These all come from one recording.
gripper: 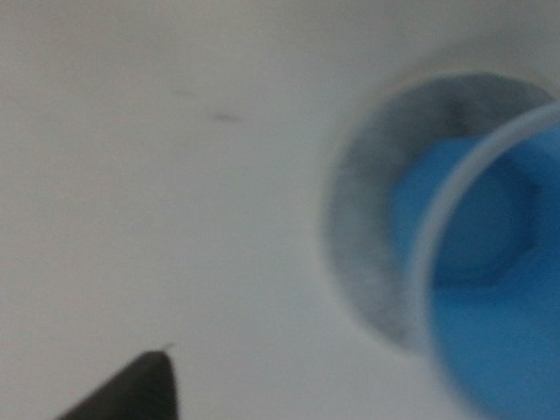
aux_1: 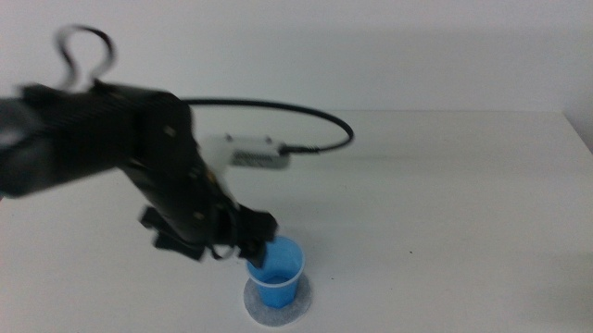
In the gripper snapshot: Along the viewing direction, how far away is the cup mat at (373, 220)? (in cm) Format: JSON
{"result_cm": 19.7}
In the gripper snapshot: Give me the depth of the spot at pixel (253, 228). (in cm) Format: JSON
{"result_cm": 19.6}
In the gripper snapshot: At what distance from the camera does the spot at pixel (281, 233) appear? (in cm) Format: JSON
{"result_cm": 19.7}
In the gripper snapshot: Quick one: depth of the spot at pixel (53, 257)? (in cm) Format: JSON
{"result_cm": 19.8}
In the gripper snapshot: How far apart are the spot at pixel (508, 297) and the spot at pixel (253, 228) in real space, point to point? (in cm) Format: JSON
{"result_cm": 8.1}
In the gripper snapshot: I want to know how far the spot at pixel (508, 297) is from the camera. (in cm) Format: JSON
{"result_cm": 19.7}
